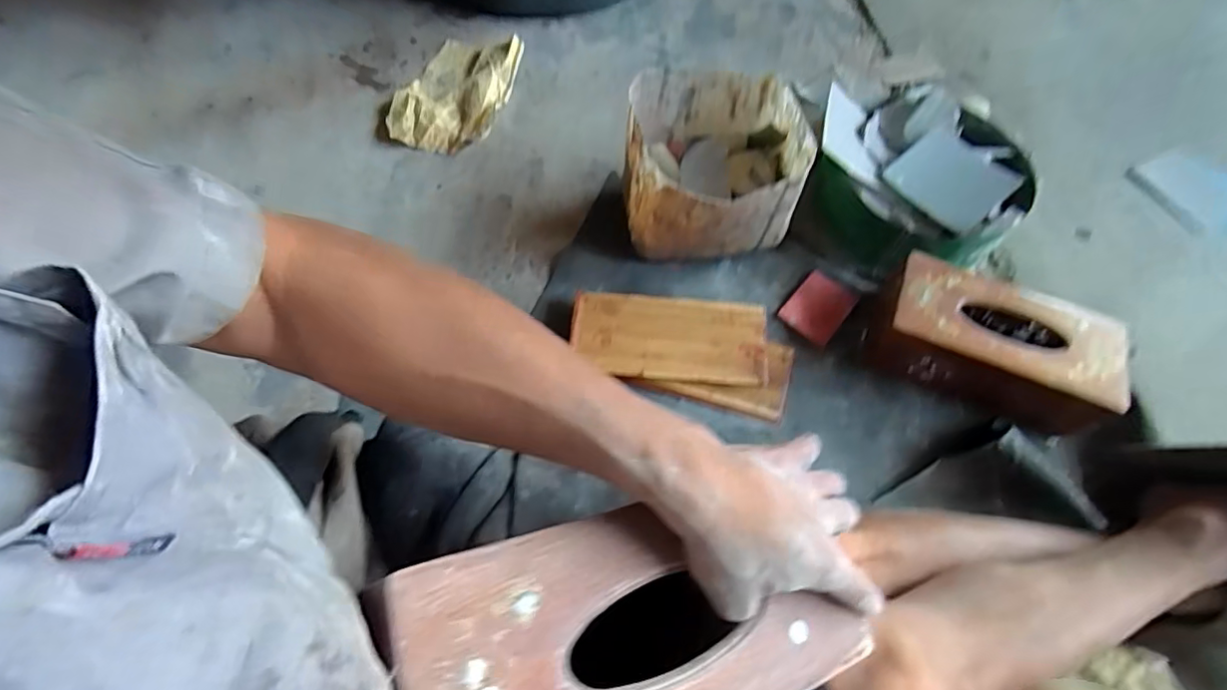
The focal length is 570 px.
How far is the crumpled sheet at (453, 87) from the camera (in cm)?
96.2
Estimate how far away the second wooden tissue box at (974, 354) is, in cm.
71.0
